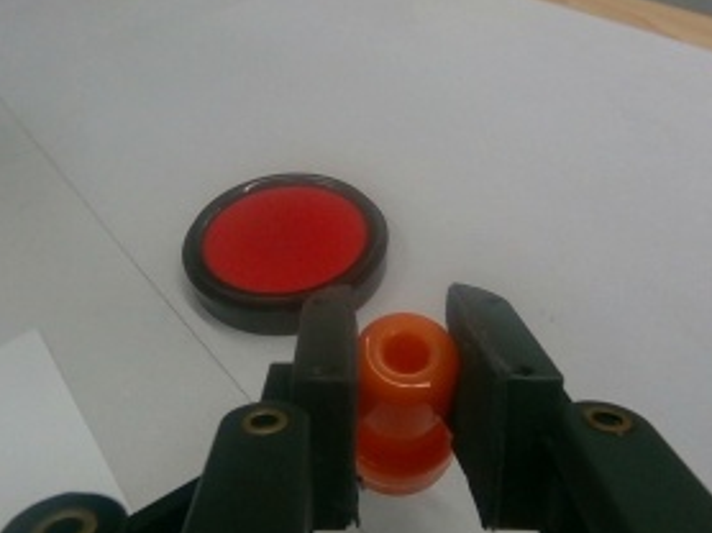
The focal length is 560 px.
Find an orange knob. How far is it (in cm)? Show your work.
Location: (408, 354)
Endpoints: (405, 493), (409, 314)
Apparent size = sqrt((409 - 405)**2 + (493 - 314)**2) = 179 px
Physical size ~ 3.0 cm
Distance from the camera = focal length * physical size / apparent size = 560 * 3.0 / 179 = 9.4 cm
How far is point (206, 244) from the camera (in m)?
0.188
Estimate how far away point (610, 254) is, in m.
0.191
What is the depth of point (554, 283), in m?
0.184
